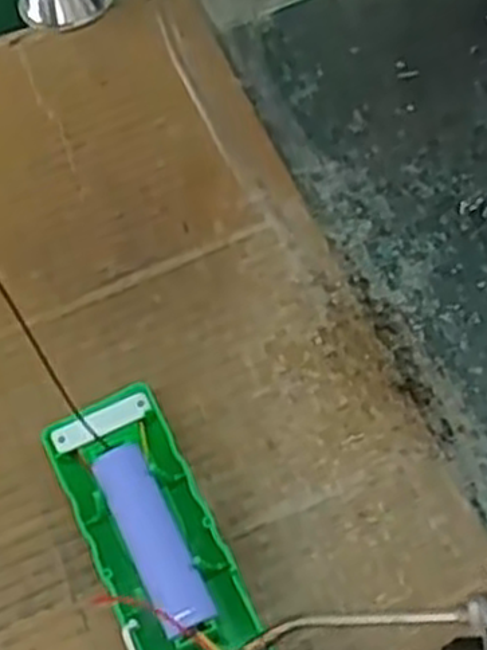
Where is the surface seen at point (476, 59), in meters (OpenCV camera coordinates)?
(0.097, -0.110, 0.413)

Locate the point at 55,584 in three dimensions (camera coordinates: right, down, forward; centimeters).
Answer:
(-6.6, 9.1, 34.5)

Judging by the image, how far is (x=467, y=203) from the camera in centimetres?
39.4

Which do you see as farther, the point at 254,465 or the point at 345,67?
the point at 345,67

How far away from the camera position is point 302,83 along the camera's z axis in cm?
41.6

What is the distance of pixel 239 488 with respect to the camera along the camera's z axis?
35.2 centimetres

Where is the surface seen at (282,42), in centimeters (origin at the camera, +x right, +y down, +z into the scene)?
(1.7, -12.0, 42.2)

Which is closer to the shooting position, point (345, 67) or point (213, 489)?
point (213, 489)

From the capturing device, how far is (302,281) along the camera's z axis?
380 mm

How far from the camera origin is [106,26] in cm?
42.0

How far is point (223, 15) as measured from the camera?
0.428m

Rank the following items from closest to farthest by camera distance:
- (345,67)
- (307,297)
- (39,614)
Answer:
(39,614) → (307,297) → (345,67)

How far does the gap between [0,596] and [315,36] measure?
0.258 meters

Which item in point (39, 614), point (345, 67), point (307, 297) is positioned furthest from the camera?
point (345, 67)

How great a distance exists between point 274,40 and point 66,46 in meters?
0.088

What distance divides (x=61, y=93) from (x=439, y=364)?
190mm

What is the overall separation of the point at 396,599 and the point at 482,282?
0.414 ft

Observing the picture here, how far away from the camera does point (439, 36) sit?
0.417 meters

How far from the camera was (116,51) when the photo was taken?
41.6cm

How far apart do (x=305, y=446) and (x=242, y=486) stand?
2.7 centimetres

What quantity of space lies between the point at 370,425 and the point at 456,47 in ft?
0.551

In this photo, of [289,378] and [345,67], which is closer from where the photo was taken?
[289,378]

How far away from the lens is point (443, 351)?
0.374 metres
